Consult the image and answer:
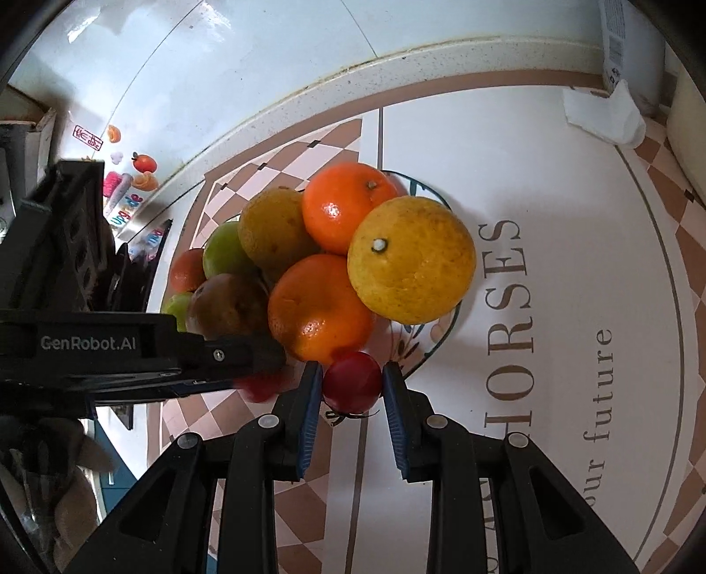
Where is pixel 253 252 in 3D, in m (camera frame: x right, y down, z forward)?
(-0.066, -0.032, 0.175)

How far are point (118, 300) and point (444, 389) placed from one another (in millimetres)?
520

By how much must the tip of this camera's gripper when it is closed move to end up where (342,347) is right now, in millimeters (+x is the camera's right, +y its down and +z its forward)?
(-5, -13, 7)

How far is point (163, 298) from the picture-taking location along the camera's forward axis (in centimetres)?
33.5

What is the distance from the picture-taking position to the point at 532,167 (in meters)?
0.15

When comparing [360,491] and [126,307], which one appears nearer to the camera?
[360,491]

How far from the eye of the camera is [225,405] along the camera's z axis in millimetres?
219

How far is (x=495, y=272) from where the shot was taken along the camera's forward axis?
0.15 metres

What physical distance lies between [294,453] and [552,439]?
136 mm

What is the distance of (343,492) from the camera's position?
5.86 inches

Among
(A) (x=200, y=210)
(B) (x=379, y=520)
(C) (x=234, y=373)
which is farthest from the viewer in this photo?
(A) (x=200, y=210)

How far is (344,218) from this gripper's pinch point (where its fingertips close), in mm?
80

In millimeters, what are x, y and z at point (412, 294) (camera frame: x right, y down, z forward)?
(23, -2, 100)

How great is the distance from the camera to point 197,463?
0.06 metres

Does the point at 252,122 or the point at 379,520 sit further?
the point at 252,122

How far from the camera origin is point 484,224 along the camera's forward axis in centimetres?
16.0

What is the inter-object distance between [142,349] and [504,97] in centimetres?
32.0

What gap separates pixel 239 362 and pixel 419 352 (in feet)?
0.28

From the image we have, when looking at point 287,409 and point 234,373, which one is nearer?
point 287,409

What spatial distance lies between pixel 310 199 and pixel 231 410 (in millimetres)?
189

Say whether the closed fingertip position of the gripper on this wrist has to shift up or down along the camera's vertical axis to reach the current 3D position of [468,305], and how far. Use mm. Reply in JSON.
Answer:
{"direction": "up", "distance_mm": 33}

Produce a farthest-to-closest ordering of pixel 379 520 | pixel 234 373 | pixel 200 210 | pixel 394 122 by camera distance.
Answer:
pixel 200 210
pixel 394 122
pixel 379 520
pixel 234 373

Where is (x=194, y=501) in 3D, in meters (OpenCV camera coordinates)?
(-0.038, 0.049, 0.045)

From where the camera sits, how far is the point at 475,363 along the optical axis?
5.51 inches

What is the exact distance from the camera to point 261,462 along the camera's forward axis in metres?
0.06

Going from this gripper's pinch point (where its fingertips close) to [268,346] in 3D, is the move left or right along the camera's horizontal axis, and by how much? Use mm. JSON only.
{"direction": "left", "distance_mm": 42}

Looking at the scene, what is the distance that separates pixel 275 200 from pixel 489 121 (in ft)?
0.64
